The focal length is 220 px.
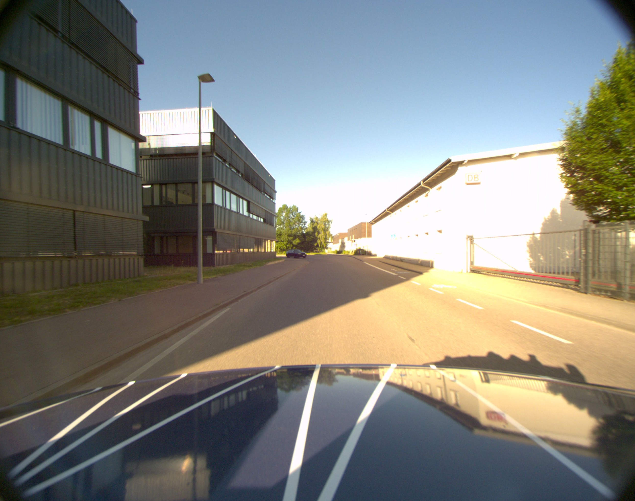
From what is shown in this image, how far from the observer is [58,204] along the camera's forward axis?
6.98 m

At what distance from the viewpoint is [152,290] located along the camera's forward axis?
817 centimetres

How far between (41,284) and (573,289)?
54.2ft

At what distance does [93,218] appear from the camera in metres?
7.91

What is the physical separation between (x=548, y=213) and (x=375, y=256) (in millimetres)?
24067

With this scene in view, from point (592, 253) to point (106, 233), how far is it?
1626 cm

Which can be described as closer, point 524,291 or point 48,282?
point 48,282

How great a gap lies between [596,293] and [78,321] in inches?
542

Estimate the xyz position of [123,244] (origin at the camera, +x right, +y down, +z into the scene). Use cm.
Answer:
(-788, -35, 898)

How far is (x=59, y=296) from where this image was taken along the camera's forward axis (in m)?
6.52

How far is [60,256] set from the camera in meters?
6.94

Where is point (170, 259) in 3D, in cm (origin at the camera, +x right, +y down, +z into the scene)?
(-1075, 46, 1615)

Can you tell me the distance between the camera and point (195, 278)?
37.5 feet

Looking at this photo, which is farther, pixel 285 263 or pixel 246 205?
pixel 285 263

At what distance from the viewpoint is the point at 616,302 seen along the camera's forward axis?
21.2 ft

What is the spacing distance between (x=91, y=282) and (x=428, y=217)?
769 inches

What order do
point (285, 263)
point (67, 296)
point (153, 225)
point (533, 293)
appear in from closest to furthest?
point (67, 296)
point (533, 293)
point (153, 225)
point (285, 263)

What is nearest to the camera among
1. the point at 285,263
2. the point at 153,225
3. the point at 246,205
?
the point at 153,225

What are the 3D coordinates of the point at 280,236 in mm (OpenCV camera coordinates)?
(-10765, -4629, 62181)

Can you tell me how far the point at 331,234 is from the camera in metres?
67.6

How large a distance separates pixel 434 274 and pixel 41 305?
16321 mm

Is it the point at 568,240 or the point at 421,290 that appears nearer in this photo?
the point at 421,290

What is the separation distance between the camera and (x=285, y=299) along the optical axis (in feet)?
25.5
